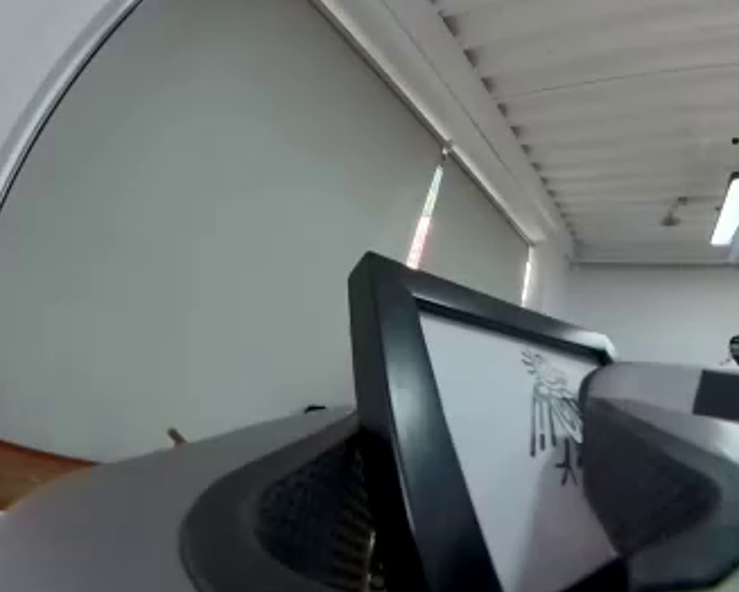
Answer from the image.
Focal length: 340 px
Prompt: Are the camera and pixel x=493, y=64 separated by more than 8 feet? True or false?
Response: False.

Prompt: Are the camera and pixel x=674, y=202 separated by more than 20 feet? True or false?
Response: False.

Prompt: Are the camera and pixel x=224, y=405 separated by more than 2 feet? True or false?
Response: True.

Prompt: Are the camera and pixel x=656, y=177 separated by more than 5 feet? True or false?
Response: True.

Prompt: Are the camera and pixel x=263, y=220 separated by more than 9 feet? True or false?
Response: False.

